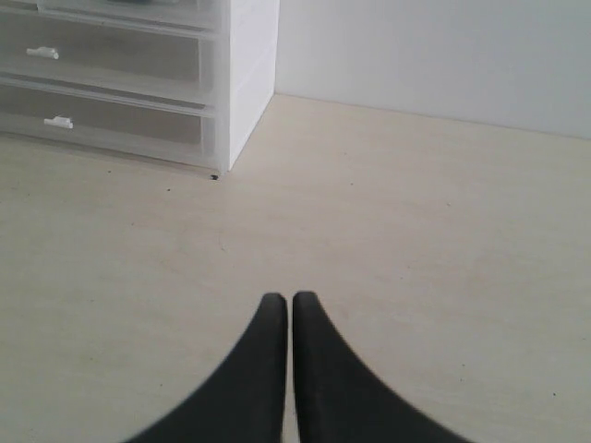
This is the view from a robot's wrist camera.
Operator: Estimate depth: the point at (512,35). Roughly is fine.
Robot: Close to 58 centimetres.
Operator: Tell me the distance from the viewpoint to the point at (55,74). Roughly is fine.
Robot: Around 46 centimetres.
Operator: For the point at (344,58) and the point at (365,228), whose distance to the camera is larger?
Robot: I'd go with the point at (344,58).
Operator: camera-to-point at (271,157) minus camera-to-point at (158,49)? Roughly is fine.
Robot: It's 11 centimetres deeper.
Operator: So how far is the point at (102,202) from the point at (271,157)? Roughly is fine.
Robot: Just about 19 centimetres.
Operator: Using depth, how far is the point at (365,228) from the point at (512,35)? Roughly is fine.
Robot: The distance is about 34 centimetres.
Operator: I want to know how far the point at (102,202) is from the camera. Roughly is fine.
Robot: 44 centimetres or so.
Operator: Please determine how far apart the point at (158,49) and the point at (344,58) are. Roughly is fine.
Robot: I'd say 28 centimetres.
